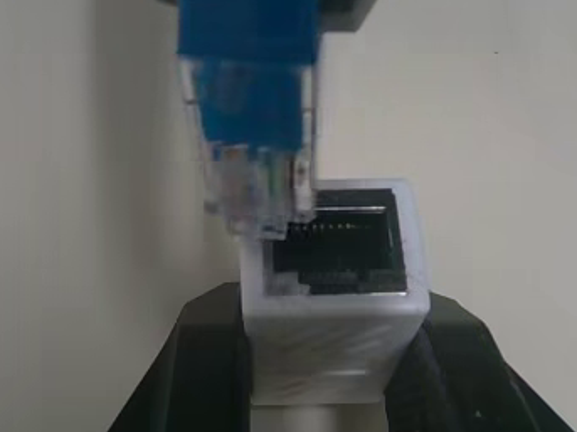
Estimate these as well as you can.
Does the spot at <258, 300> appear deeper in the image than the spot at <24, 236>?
No
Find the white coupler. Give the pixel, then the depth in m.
<333, 291>, 0.075 m
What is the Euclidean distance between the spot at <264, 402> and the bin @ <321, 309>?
Not found
